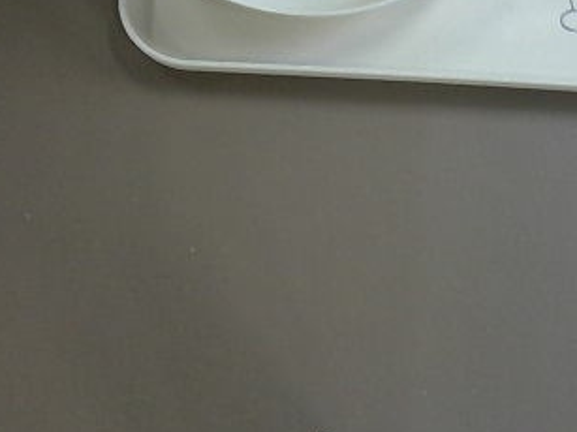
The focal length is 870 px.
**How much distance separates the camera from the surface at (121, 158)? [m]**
0.409 m

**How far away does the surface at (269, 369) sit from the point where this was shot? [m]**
0.388 m

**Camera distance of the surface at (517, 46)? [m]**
0.428 m

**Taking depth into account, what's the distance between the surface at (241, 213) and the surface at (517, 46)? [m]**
0.160 m

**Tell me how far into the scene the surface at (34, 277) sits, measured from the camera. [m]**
0.394 m

